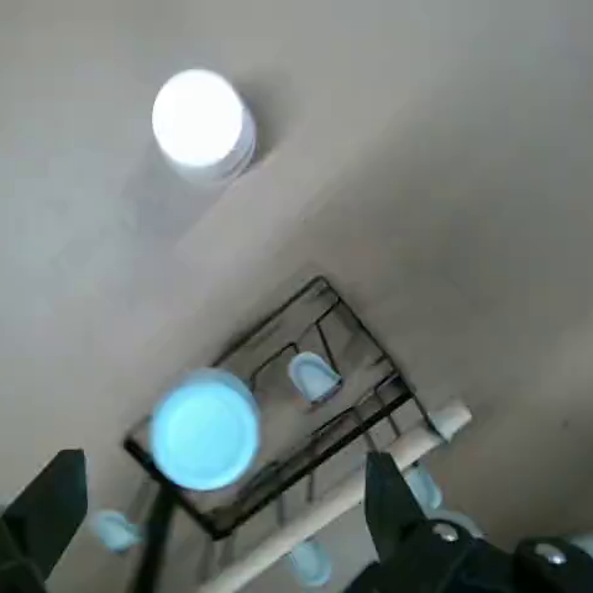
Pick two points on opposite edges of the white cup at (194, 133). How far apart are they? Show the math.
True size ≈ 6.1 cm
Endpoints: (163, 156), (242, 99)
Size in pixels = √((242 − 163)² + (156 − 99)²) = 97 px
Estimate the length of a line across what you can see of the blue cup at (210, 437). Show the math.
True size ≈ 5.7 cm
Endpoints: (171, 390), (242, 475)
Size in pixels = √((242 − 171)² + (475 − 390)²) = 111 px
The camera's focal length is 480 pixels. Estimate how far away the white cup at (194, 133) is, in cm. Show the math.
Depth = focal length × true size / size in pixels = 480 × 6.1 / 97 = 30.2 cm
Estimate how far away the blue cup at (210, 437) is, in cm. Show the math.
Depth = focal length × true size / size in pixels = 480 × 5.7 / 111 = 24.6 cm
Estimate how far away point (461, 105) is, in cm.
37.2
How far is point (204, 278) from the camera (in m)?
0.398
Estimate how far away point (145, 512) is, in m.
0.437
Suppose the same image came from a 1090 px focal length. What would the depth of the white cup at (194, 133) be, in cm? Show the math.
Depth = focal length × true size / size in pixels = 1090 × 6.1 / 97 = 68.5 cm
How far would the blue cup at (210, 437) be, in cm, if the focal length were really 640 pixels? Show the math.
Depth = focal length × true size / size in pixels = 640 × 5.7 / 111 = 32.9 cm
